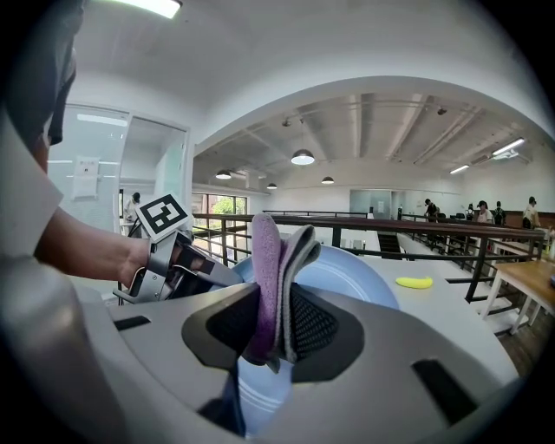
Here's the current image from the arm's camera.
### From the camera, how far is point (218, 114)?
61.4 inches

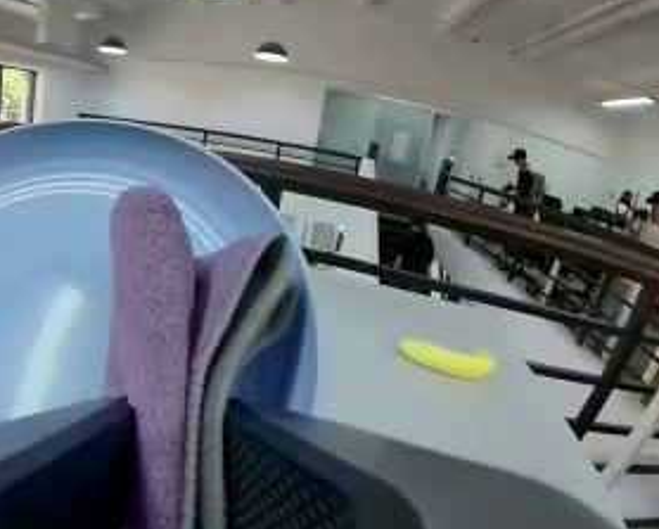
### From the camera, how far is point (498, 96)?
254.5 inches

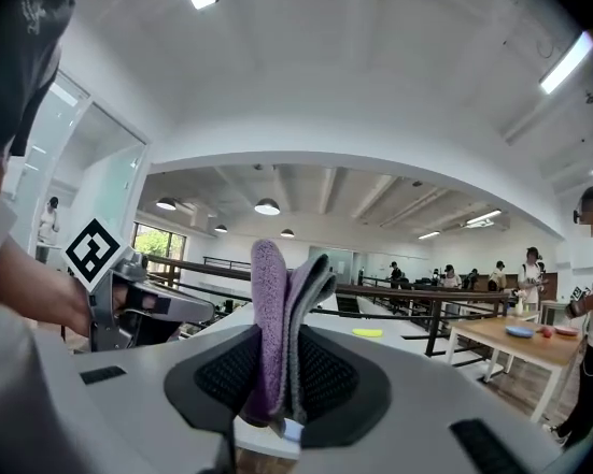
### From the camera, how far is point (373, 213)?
232.7 inches

